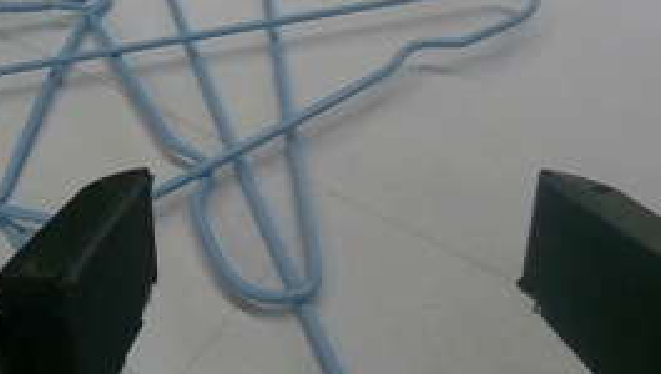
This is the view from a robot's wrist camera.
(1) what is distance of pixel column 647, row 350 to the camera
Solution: 3.0 in.
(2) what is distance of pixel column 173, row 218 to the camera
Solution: 8.1 in.
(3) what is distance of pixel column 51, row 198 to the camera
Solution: 8.5 in.
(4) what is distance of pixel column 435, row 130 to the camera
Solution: 8.9 in.
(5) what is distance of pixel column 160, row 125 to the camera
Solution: 8.7 in.
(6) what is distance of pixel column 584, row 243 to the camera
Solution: 3.4 in.
